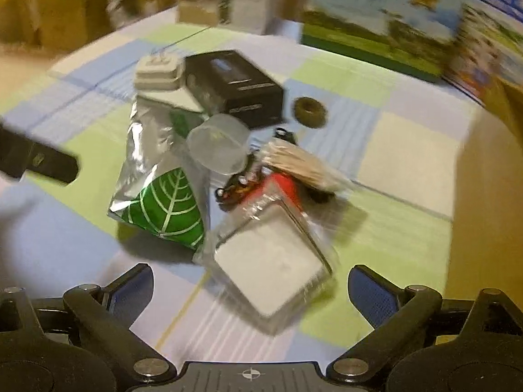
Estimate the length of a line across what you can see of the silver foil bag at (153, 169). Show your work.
Physical size ≈ 7.4 cm
Edges: (123, 162), (209, 182)
Apparent size = √((209 - 123)² + (182 - 162)²) = 88 px
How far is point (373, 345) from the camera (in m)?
0.065
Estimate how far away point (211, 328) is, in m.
0.208
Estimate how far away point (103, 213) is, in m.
0.268
